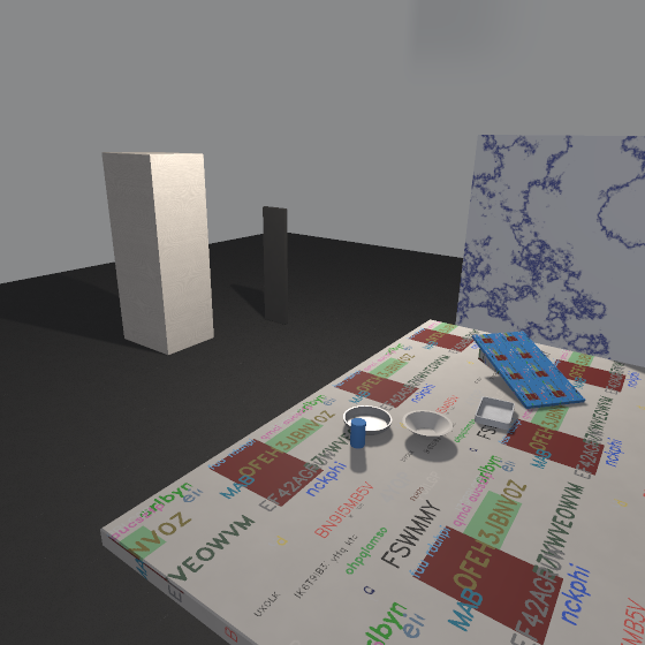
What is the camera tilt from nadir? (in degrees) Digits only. 70
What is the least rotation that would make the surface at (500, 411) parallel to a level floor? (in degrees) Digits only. 1
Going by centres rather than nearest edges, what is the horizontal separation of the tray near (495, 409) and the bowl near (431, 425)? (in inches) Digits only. 6.3
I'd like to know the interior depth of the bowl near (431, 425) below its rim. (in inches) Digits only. 0.8
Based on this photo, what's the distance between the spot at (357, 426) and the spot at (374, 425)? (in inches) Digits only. 3.3
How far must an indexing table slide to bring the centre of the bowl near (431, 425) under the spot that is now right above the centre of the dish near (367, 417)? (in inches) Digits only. 4.1
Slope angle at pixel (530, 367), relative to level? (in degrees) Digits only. 16
